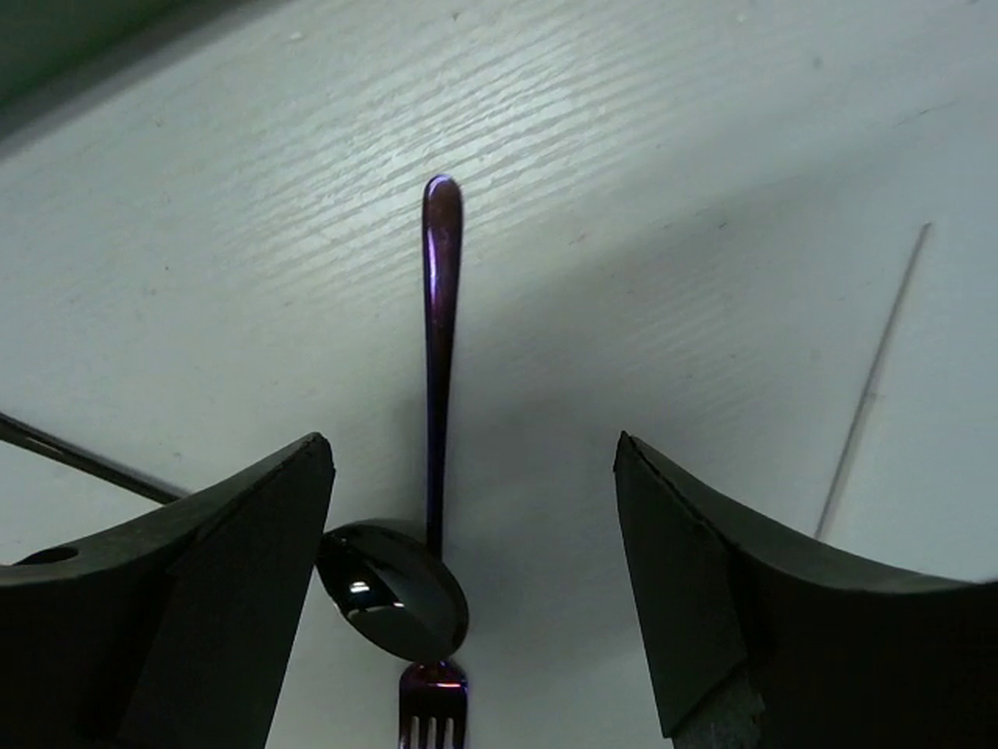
Do we move right or left to line up with the purple fork @ <431, 687>?
Answer: left
